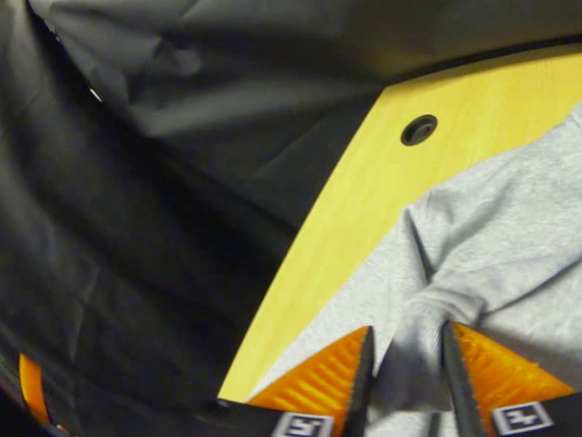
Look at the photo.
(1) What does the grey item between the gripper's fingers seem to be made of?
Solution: Soft fabric.
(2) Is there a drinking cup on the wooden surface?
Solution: No, no cup is visible.
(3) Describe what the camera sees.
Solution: A gripper with orange fingers and black-and-white square markers is holding a bunched-up part of a grey cloth. The cloth lies on a yellowish wooden surface that has a round black fitting in it. Dark black sheeting surrounds the surface on the left and at the back.
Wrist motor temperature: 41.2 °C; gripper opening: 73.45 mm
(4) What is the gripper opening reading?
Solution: The gripper opening reading is 73.45 mm.
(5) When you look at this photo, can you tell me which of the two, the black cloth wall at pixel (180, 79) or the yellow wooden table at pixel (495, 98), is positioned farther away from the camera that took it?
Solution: the black cloth wall
